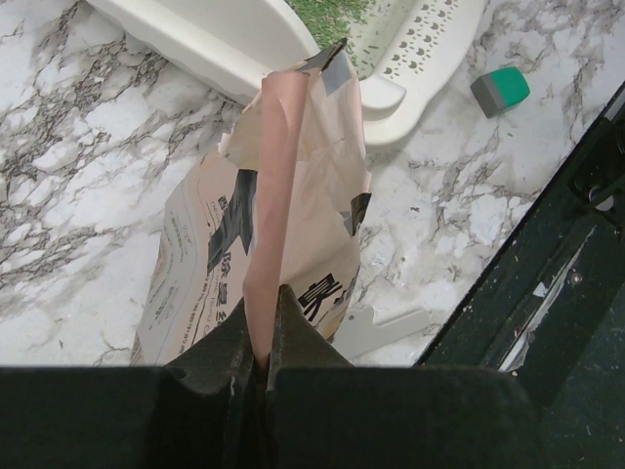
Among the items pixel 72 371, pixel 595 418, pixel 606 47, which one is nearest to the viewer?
pixel 72 371

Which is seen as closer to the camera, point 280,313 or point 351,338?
point 280,313

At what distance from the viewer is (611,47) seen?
1.764 ft

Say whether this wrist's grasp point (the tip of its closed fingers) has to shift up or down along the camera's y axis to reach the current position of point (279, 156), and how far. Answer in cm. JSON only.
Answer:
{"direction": "up", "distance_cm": 3.6}

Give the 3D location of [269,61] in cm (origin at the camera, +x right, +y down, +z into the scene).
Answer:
(-3.4, -13.4, 32.6)

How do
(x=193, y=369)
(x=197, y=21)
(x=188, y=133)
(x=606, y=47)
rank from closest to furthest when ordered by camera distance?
(x=193, y=369) < (x=197, y=21) < (x=188, y=133) < (x=606, y=47)

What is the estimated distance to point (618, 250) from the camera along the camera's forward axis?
47.1 centimetres

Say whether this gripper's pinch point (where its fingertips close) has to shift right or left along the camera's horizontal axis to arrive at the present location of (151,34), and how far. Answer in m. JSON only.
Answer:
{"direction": "left", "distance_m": 0.113}

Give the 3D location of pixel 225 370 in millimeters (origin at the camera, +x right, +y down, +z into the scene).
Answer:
(-16, 24, 75)

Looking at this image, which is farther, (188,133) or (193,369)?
(188,133)

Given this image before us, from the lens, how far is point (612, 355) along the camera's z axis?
0.443 meters

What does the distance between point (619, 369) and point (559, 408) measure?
0.276 feet

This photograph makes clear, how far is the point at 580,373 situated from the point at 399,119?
1.034 ft

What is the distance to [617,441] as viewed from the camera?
1.392 ft

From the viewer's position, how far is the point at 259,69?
1.085ft

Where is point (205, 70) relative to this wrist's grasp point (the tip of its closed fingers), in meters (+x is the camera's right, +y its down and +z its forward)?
(-0.072, -0.152, 0.189)

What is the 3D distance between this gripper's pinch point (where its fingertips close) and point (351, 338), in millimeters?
255

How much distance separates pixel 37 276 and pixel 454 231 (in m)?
0.388

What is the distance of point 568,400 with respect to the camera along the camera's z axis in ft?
1.381

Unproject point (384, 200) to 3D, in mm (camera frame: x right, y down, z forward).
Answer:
(71, -33, 425)

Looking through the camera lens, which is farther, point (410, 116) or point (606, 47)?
point (606, 47)

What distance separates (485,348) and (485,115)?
9.77 inches

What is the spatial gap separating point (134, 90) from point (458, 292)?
36.9 centimetres

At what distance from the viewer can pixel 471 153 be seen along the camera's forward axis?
0.460 m

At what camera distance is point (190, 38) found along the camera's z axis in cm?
32.5

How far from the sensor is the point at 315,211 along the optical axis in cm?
14.6

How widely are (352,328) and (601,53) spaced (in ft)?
1.521
